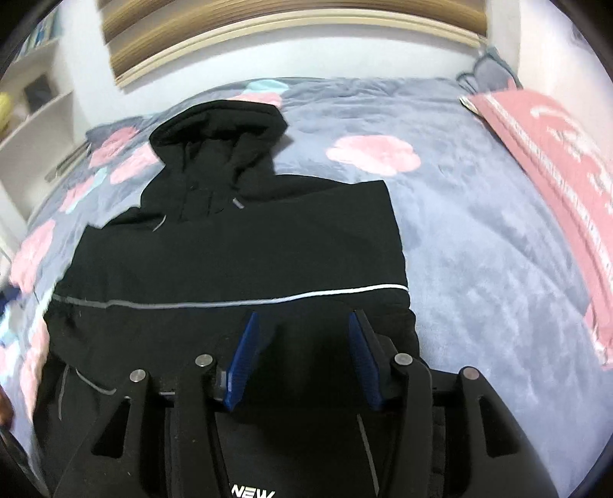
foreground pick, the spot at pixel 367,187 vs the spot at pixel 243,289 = the spot at pixel 243,289
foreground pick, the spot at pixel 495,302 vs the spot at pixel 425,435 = the spot at pixel 425,435
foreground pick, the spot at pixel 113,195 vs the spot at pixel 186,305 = the spot at pixel 186,305
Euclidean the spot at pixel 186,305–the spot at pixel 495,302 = 30.6 cm
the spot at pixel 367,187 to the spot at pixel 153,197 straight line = 31.8 cm
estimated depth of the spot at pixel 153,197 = 31.0 cm
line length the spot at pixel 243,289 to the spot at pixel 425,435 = 17.4 cm
